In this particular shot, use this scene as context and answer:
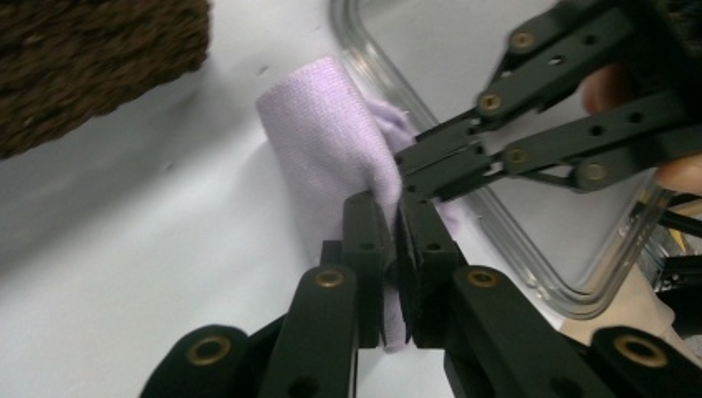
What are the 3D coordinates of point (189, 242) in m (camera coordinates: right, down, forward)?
(-0.055, 0.015, 0.121)

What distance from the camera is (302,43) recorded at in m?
0.156

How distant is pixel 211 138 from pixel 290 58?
4.9 centimetres

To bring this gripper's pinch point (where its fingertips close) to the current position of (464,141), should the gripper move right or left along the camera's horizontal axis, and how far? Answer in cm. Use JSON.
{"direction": "right", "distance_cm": 2.9}

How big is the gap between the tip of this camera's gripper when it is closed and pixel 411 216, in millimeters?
35

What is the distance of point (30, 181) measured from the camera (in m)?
0.109

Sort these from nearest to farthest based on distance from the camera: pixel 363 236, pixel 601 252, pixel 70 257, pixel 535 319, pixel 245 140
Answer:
pixel 535 319 < pixel 363 236 < pixel 70 257 < pixel 245 140 < pixel 601 252

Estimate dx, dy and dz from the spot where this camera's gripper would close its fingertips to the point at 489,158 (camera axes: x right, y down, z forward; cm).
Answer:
(3.6, -2.1, 0.5)

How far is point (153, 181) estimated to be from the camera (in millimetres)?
122

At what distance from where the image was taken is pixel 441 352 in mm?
144

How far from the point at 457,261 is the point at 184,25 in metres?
0.108

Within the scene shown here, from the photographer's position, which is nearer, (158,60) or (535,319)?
(535,319)

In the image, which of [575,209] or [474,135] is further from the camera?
[575,209]

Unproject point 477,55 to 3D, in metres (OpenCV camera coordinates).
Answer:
(0.068, -0.077, 0.193)

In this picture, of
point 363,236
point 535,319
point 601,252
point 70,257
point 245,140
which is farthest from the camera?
point 601,252

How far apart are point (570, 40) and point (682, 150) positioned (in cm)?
4.5

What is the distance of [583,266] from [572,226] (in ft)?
0.067

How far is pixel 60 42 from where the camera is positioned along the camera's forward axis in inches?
3.54

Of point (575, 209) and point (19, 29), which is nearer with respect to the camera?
point (19, 29)

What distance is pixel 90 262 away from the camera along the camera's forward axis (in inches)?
4.33

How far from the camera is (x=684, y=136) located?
10.0cm

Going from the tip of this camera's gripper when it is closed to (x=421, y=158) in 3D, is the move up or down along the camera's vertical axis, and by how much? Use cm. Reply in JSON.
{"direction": "up", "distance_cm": 2.2}

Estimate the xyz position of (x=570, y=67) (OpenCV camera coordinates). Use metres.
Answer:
(0.069, -0.042, 0.112)

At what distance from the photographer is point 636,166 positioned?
0.341 ft

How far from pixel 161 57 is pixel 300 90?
0.191 ft

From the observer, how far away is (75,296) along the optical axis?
0.107 m
